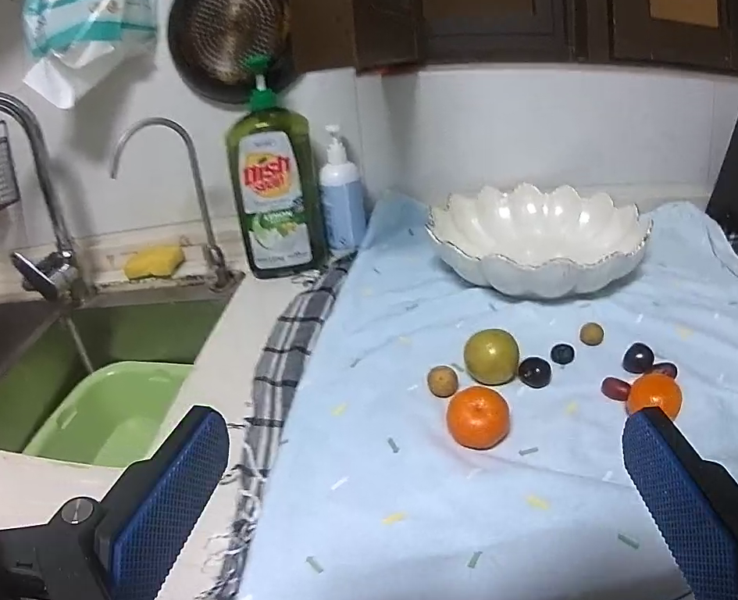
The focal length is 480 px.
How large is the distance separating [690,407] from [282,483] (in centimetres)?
32.5

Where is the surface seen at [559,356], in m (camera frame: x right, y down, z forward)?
(0.170, 0.053, 0.407)

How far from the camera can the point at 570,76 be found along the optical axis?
1.971 ft

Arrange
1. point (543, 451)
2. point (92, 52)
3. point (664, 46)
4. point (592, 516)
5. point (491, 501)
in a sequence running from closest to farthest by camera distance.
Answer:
point (592, 516)
point (491, 501)
point (543, 451)
point (92, 52)
point (664, 46)

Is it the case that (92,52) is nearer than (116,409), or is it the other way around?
(92,52)

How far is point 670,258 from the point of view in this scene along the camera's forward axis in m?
0.550

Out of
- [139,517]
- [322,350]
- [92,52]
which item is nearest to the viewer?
[139,517]

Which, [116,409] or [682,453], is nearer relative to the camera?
[682,453]

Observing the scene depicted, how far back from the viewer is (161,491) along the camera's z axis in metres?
0.082

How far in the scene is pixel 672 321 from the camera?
42.9 cm

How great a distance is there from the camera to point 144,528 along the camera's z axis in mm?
75

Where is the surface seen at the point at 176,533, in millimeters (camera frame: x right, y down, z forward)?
(-41, 48, 85)

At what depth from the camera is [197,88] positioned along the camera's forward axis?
63.0 centimetres

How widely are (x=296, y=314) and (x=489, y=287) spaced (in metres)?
0.223

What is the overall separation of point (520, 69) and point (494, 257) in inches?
13.15

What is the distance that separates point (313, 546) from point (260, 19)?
1.962 feet

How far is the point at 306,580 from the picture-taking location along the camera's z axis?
254 mm

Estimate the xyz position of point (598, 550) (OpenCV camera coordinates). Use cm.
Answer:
(13.2, 15.3, 23.5)

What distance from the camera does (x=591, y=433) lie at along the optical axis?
32.6cm

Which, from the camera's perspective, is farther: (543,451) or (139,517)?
(543,451)

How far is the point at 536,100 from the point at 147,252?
65.6 cm

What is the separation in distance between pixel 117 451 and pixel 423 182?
62.5cm

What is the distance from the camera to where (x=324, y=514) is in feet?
0.975
